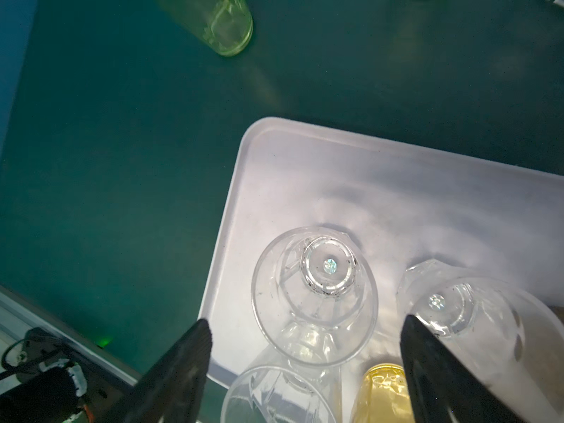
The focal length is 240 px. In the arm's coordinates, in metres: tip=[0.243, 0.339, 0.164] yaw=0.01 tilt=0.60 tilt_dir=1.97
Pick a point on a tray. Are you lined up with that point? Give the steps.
Tray: at (542, 230)
Going straight down, the gripper lands at: (337, 269)
Error right in the picture ≈ 0.172 m
Error up in the picture ≈ 0.038 m
Picture right, in the arm's axes = (cos(yaw), sin(yaw)) = (cos(0.01), sin(0.01)) = (1.000, 0.010)
Picture up, in the arm's axes = (-sin(yaw), cos(yaw)) = (-0.010, 1.000)
Move = error right · picture right + error up · picture up = 0.172 · (1.000, 0.010) + 0.038 · (-0.010, 1.000) = (0.172, 0.040) m
Goal = tip + move = (0.243, 0.339) + (0.172, 0.040) = (0.415, 0.379) m
Distance to move = √(0.172² + 0.040²) = 0.177 m
Lined up (within 0.02 m)? 0.177 ≥ 0.02, so no
